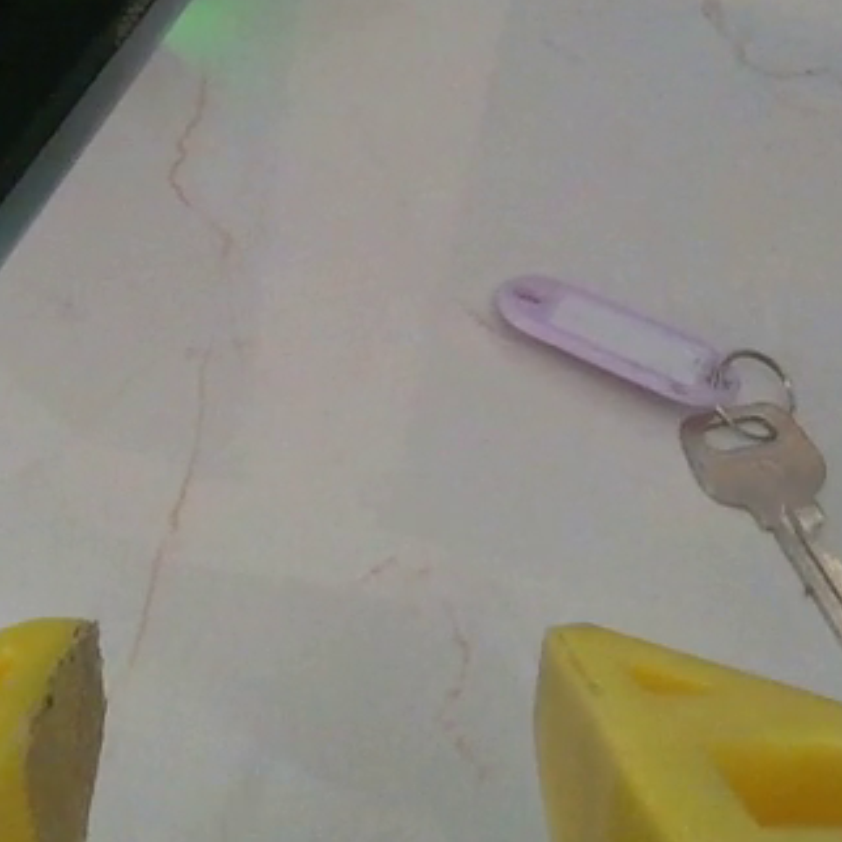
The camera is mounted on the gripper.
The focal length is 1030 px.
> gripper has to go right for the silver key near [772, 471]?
Yes
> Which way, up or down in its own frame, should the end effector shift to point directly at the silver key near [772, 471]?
Down
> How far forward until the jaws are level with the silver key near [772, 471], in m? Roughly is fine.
0.09 m
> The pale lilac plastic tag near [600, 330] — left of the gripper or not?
No
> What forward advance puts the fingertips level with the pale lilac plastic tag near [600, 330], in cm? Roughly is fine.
11 cm
